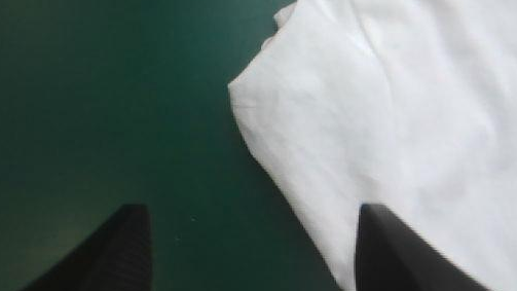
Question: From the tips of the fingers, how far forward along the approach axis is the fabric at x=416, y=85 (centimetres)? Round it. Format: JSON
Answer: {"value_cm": 16}

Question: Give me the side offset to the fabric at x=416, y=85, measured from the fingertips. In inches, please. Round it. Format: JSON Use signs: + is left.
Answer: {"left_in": -4}

